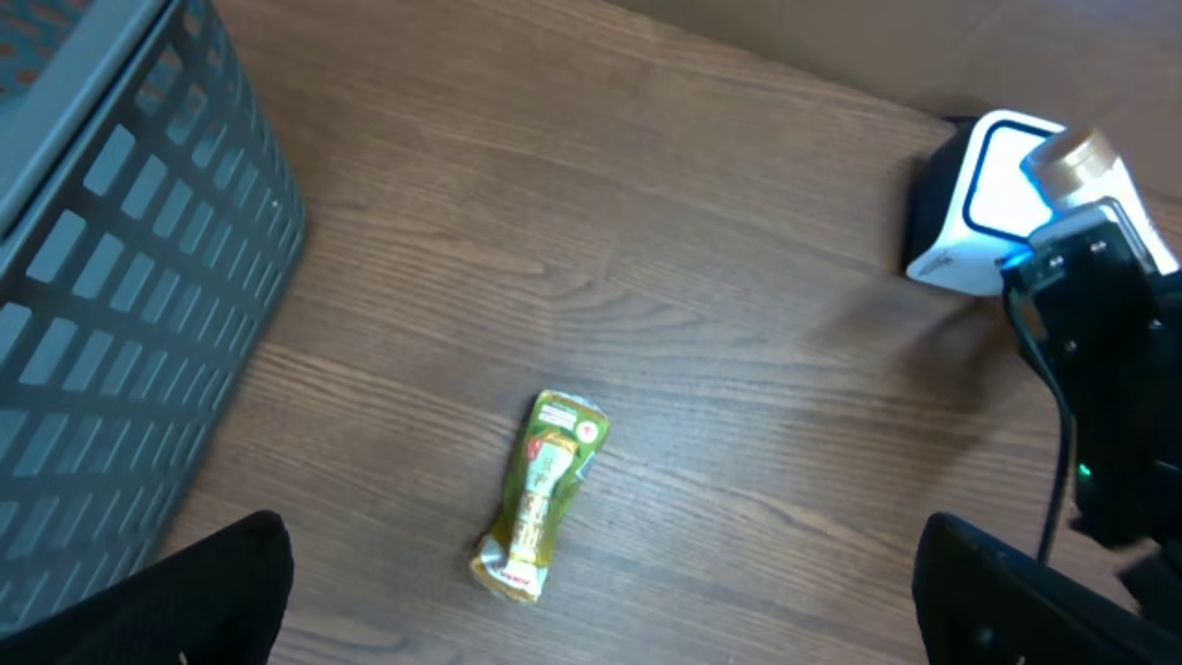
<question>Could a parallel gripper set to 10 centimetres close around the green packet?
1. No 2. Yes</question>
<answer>2</answer>
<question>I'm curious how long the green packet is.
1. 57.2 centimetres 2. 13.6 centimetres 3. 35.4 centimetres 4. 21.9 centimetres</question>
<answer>2</answer>
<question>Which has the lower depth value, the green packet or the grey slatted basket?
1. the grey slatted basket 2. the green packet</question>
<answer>1</answer>
